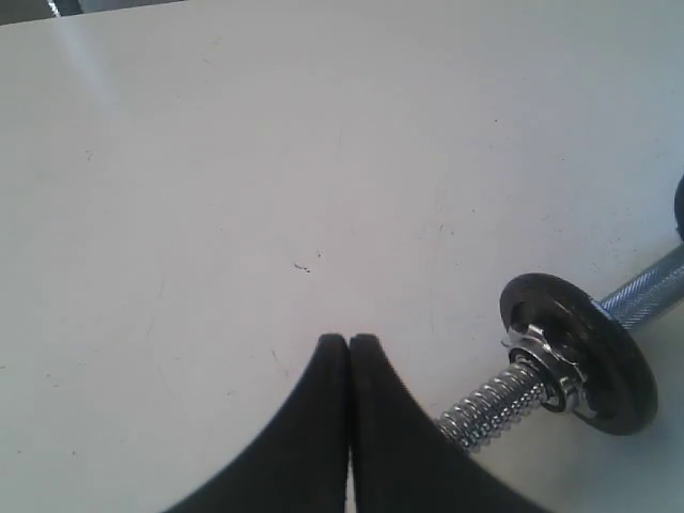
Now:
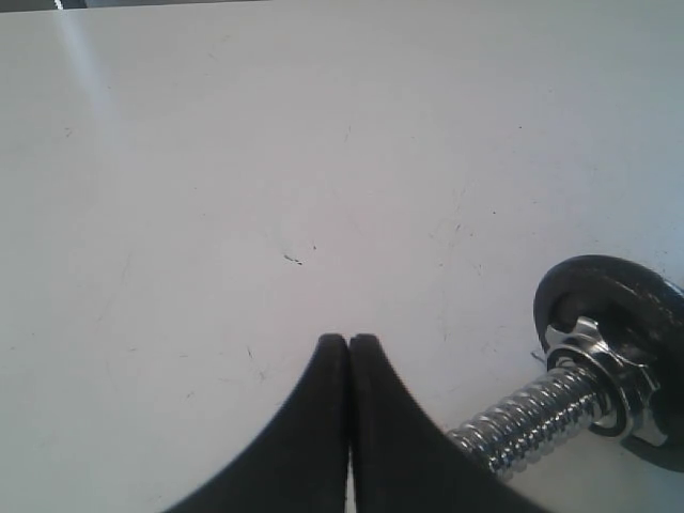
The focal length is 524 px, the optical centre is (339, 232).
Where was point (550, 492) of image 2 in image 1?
[514, 453]
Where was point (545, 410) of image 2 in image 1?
[503, 400]
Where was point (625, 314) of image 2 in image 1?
[563, 323]
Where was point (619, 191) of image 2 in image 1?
[582, 181]
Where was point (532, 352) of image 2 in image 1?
[502, 340]
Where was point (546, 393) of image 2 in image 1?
[504, 386]
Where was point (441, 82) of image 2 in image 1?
[424, 73]
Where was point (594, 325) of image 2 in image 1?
[540, 331]
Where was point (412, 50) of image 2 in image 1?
[395, 38]
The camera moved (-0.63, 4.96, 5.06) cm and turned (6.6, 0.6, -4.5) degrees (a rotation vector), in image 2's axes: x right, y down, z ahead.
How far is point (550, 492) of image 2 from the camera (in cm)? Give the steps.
Match in image 1: (514, 453)
Lens distortion: small
Corrected for the turn = (514, 453) rotated by (-6.6, -0.6, 4.5) degrees = (497, 541)
Shift in x = 497 - 550 = -53 px
Pixels from centre = 497 - 339 = 158 px
Depth = (focal length * move right - pixels from centre * move ahead) / shift = (524 * (-0.63) - 158 * 5.06) / (-53) = (-330.12 - 799.48) / (-53) = -1129.6 / (-53) = 21.3 cm
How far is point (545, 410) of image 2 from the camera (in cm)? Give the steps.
Match in image 1: (503, 400)
Lens distortion: small
Corrected for the turn = (503, 400) rotated by (-6.6, -0.6, 4.5) degrees = (488, 482)
Shift in y = 482 - 410 = 72 px
Pixels from centre = 482 - 232 = 250 px
Depth = (focal length * move down - pixels from centre * move ahead) / shift = (524 * 4.96 - 250 * 5.06) / 72 = (2599.04 - 1265) / 72 = 1334.04 / 72 = 18.5 cm
